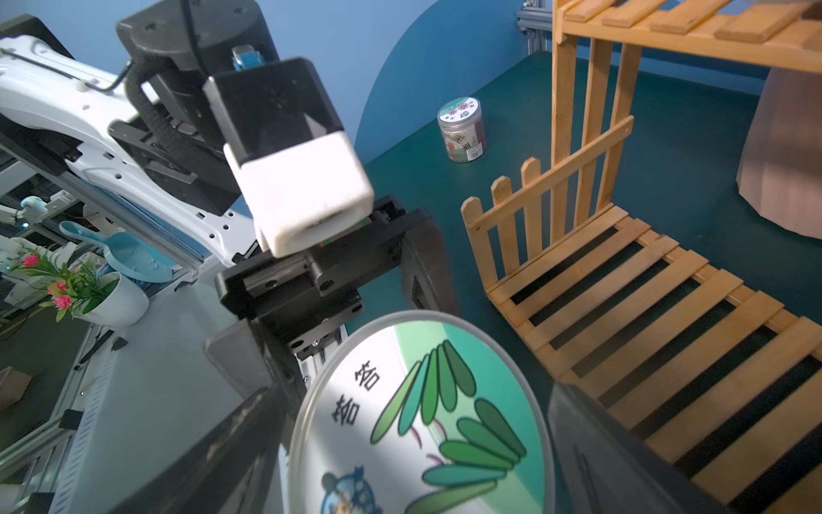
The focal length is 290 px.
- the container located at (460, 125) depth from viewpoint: 21.0 inches
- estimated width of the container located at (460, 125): 3.0 inches
